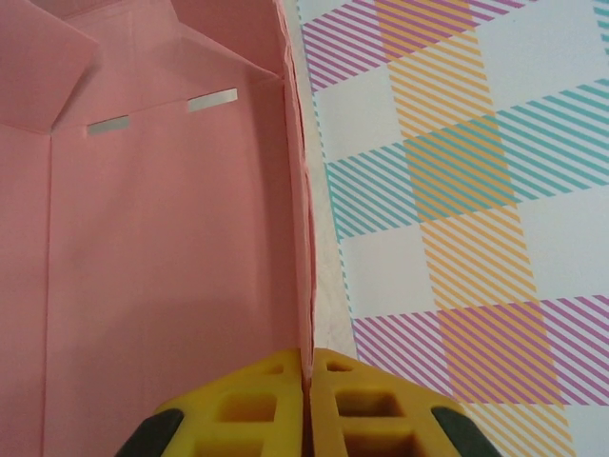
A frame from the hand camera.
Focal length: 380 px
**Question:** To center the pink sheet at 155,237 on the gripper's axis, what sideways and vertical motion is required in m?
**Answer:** Left 0.061m, up 0.002m

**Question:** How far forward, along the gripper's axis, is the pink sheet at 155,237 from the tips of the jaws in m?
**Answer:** 0.069m

